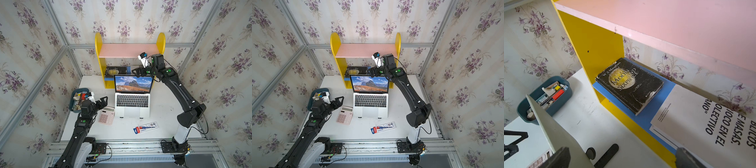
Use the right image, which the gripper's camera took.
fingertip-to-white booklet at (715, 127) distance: 29.2 centimetres
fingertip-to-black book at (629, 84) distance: 32.4 centimetres
